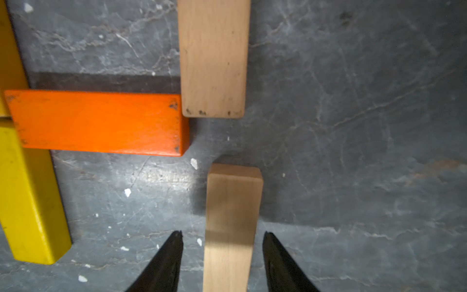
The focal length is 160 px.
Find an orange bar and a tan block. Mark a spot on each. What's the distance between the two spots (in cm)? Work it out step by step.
Orange bar: pixel (98, 123), depth ~ 8.3 cm
Tan block: pixel (232, 214), depth ~ 9.0 cm
Offset across the image ~ 8.2 cm
Depth offset = 9.0 - 8.3 = 0.7 cm
Total distance = sqrt(offset across the image**2 + depth offset**2) = sqrt(8.2**2 + 0.7**2) = 8.2 cm
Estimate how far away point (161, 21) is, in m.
0.080
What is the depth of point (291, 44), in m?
0.078
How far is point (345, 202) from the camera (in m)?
0.100
